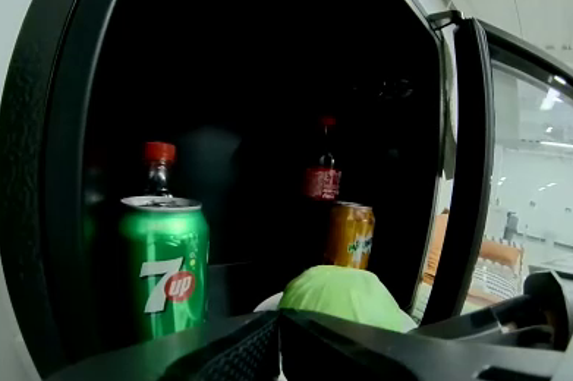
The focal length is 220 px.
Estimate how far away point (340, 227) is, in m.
0.266
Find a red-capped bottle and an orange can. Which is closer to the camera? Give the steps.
Red-capped bottle: at (157, 167), depth ~ 18.3 cm
Orange can: at (352, 235), depth ~ 25.9 cm
Compare the depths: 18.3 < 25.9
Closer to the camera: red-capped bottle
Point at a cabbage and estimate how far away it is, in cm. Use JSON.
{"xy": [345, 296], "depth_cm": 13.9}
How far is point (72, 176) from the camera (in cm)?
6.1
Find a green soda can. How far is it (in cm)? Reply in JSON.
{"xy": [164, 267], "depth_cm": 11.4}
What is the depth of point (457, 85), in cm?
20.8
